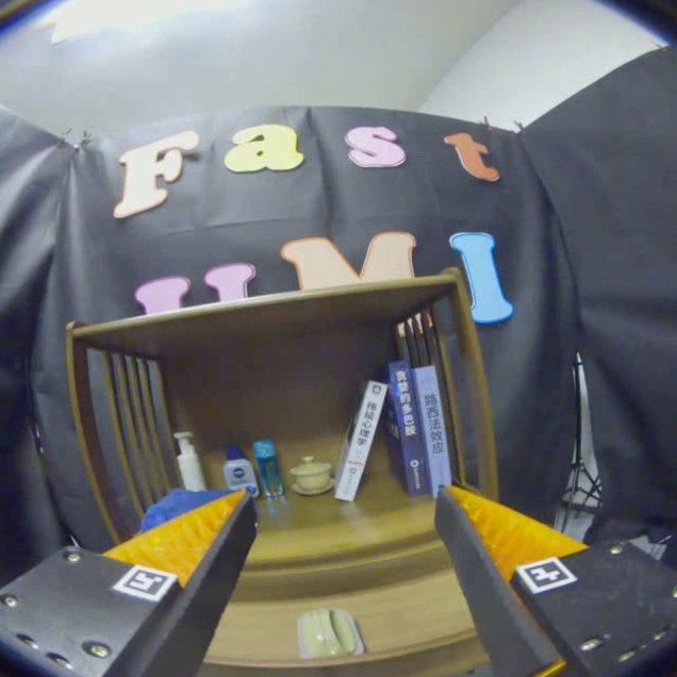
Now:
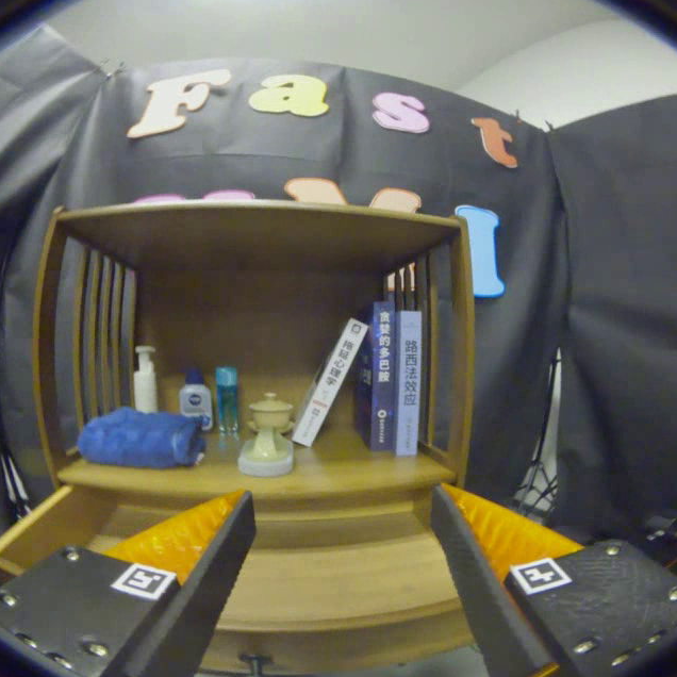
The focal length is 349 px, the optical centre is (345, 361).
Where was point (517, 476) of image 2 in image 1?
[561, 481]
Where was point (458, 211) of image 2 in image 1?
[452, 242]
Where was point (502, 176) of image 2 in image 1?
[487, 191]
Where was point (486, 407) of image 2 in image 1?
[518, 426]
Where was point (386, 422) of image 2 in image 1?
[420, 470]
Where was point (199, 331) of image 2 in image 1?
[231, 404]
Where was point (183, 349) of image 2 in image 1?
[218, 425]
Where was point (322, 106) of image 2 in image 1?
[297, 156]
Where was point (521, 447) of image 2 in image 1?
[558, 454]
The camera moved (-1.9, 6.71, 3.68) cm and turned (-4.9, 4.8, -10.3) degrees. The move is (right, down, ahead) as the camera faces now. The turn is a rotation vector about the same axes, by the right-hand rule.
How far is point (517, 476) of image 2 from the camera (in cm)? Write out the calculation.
Match in image 1: (561, 481)
Lens distortion: too large to triangulate
Depth by eye ≈ 107.2 cm
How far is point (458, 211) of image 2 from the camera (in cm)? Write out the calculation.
Match in image 1: (452, 242)
Lens distortion: too large to triangulate
Depth by eye ≈ 85.5 cm
